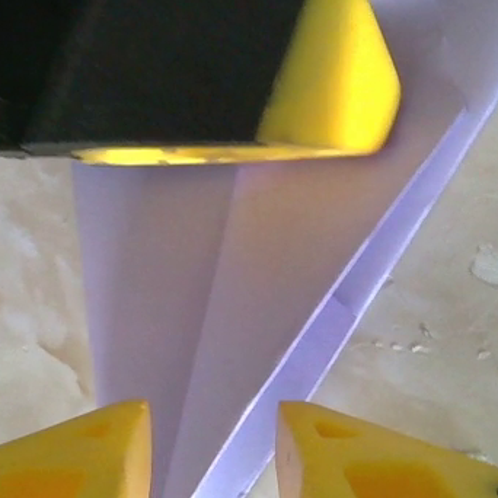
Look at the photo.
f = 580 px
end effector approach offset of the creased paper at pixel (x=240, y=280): 5.0cm
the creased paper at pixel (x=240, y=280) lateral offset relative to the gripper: Right: 0.7cm
